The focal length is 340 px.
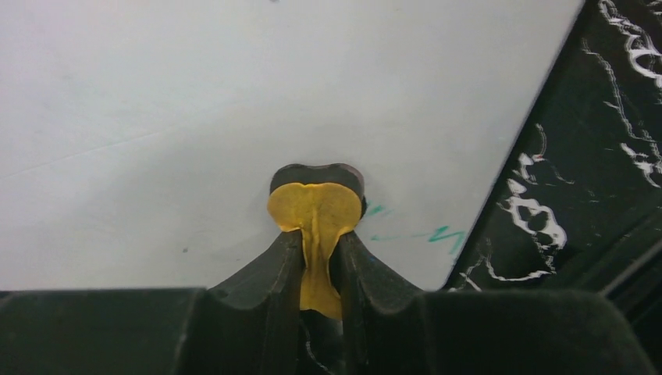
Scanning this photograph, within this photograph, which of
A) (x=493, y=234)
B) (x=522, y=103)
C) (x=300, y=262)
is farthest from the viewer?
(x=522, y=103)

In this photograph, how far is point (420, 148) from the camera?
21.7 cm

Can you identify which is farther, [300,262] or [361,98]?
[361,98]

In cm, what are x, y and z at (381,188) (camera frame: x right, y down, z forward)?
(3.5, -0.1, 20.9)

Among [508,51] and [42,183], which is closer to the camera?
[42,183]

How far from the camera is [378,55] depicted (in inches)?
8.94

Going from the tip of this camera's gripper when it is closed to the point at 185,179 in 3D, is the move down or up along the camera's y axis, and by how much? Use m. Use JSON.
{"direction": "up", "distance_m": 0.025}

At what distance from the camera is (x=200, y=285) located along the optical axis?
0.618 ft

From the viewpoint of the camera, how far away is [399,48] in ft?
0.75

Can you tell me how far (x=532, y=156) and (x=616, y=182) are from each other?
0.06 meters

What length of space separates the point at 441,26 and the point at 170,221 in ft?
0.73

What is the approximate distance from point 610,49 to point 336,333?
28.1cm

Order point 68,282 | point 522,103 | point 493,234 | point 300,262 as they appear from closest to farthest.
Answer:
point 300,262 < point 68,282 < point 493,234 < point 522,103

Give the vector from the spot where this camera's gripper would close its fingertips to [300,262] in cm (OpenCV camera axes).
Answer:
(-0.6, 0.6, -3.8)

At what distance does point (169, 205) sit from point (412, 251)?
0.478 feet

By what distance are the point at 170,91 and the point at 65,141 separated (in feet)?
0.22

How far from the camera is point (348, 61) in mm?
224

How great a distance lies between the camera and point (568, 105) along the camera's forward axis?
0.768 feet

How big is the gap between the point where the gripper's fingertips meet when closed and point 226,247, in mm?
72

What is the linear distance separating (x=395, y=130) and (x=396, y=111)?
0.01m

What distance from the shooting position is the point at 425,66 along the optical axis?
22.9 centimetres

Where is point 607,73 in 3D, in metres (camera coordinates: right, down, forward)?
(0.206, -0.085, 0.242)

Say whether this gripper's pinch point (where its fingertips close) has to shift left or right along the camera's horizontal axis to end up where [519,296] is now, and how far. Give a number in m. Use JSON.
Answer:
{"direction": "right", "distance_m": 0.022}

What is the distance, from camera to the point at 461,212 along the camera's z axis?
21.1 cm

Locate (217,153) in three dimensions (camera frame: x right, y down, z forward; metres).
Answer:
(-0.065, -0.023, 0.203)

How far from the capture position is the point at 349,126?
0.21 metres

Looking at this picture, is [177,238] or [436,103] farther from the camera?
[436,103]
